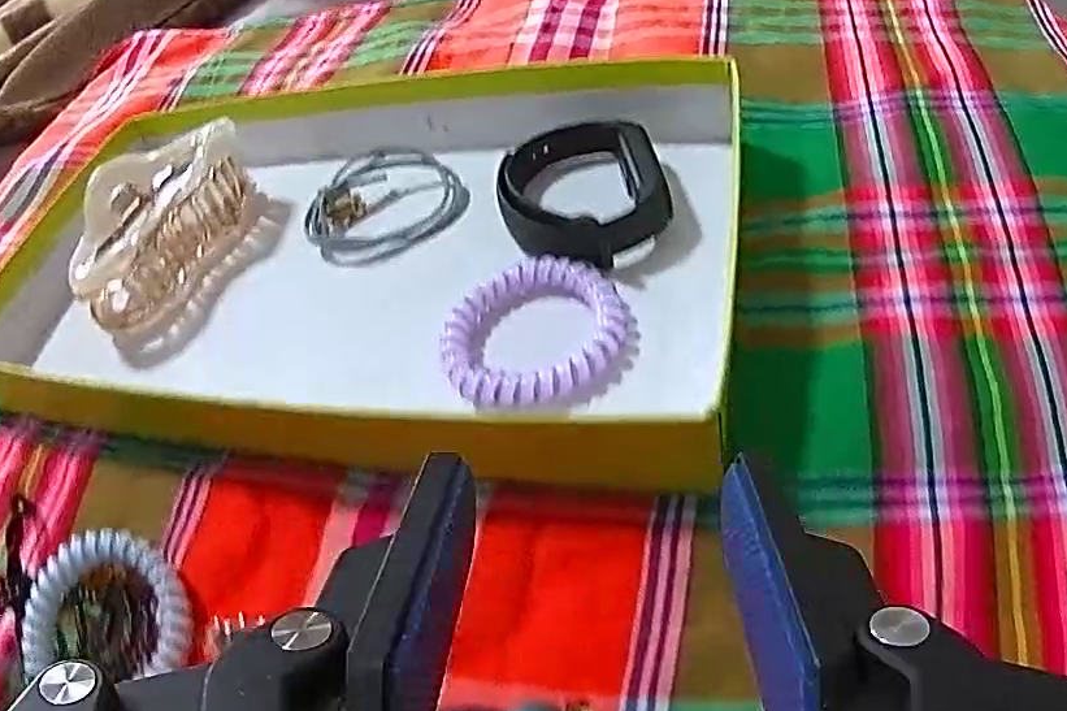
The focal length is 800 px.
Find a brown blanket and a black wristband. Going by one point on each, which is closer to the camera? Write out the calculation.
Brown blanket: pixel (16, 24), depth: about 73.4 cm
Black wristband: pixel (594, 241), depth: about 24.0 cm
Compare the depths: 24.0 < 73.4
Closer: black wristband
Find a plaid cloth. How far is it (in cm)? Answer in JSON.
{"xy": [998, 376], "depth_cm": 19.7}
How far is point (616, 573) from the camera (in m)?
0.179
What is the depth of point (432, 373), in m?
0.230
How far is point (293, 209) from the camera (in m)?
0.301
